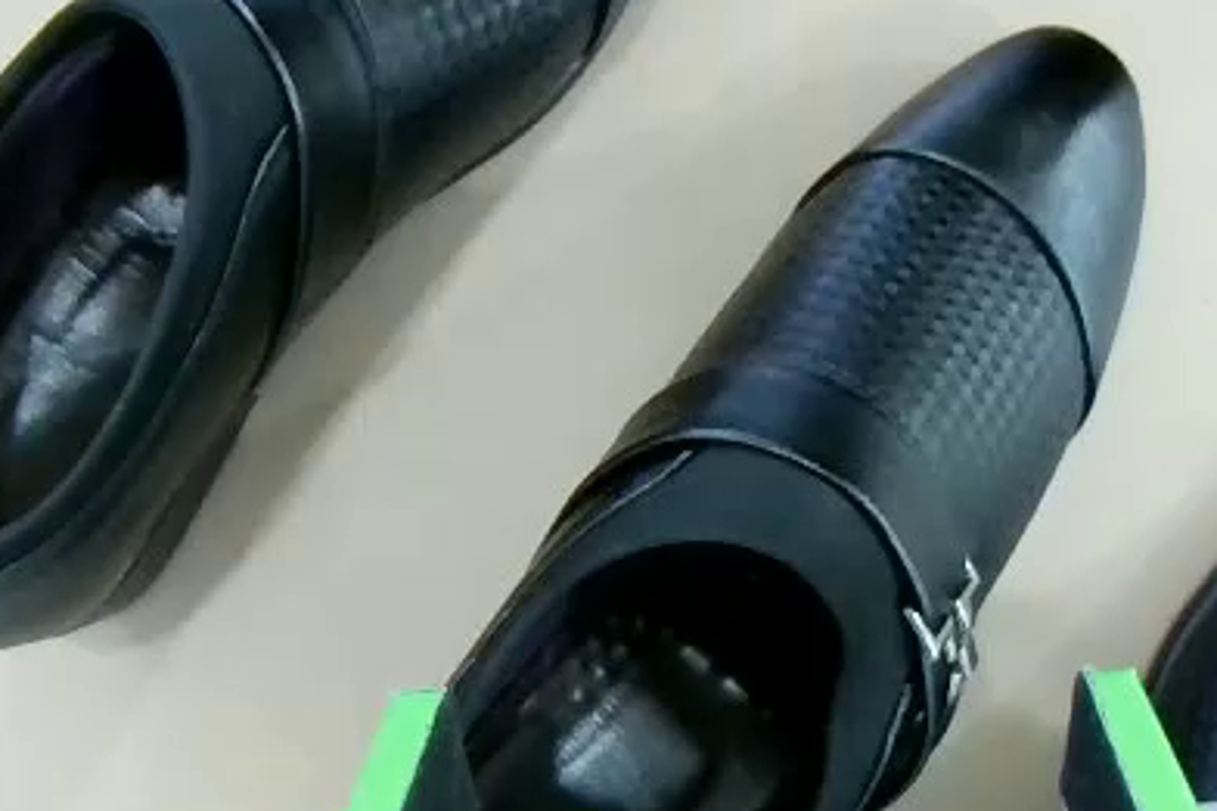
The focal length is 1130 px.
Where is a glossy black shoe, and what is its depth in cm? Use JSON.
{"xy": [731, 654], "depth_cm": 18.1}
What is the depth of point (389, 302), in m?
0.258
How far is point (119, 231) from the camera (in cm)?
20.2
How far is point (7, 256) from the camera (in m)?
0.187
